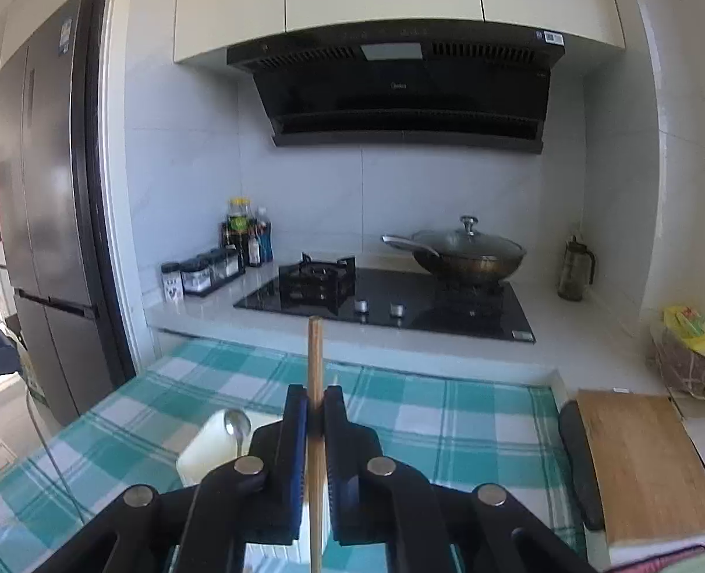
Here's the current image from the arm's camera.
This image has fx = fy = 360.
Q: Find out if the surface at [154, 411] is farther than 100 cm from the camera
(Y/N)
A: N
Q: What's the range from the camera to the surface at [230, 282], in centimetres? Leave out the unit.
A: 109.4
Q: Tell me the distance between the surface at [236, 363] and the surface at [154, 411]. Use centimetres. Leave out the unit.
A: 22.0
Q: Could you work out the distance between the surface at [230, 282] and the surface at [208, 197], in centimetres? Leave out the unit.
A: 31.0
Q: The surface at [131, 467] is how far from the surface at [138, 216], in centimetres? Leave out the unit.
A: 66.4
